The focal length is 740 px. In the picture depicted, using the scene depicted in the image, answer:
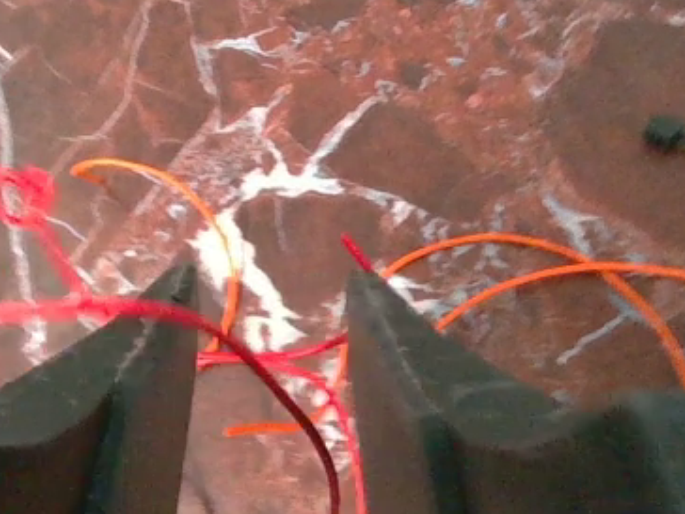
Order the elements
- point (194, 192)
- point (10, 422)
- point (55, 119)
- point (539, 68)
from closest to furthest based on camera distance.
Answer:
1. point (10, 422)
2. point (539, 68)
3. point (194, 192)
4. point (55, 119)

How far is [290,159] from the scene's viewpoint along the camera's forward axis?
0.237 m

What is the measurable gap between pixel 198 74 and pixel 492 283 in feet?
0.427

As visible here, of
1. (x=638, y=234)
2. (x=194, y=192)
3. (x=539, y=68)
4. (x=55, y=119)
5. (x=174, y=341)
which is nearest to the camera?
(x=174, y=341)

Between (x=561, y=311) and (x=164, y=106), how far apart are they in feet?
0.500

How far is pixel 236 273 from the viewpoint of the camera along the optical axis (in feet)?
0.750

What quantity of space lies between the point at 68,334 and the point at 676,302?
18.0cm

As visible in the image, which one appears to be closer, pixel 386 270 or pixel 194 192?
pixel 386 270

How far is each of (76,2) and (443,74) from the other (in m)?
0.165

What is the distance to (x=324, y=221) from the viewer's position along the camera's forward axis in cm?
22.6

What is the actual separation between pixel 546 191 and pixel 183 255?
11.3cm

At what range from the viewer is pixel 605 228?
0.201 m

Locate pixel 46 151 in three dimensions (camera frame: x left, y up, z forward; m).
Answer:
(0.113, 0.040, 0.271)

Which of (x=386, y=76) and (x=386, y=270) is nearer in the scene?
(x=386, y=270)

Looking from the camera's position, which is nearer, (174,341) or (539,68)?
(174,341)

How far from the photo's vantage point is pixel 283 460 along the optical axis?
0.674 ft

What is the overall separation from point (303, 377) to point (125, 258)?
0.252 feet

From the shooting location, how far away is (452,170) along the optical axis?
219 mm

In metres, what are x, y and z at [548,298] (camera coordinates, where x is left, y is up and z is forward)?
(-0.053, -0.010, 0.199)

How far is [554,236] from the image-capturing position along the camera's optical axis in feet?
0.668

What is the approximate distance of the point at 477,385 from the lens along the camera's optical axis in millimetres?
87

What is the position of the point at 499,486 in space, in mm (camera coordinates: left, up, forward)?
(-10, -15, 50)

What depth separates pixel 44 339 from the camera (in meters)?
0.242
